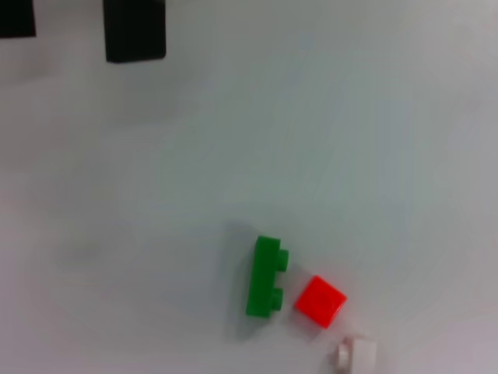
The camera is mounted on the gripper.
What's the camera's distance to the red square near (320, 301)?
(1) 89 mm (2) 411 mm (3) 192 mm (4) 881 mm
3
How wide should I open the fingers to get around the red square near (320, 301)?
15 mm
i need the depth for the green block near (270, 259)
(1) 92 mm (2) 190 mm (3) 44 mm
2
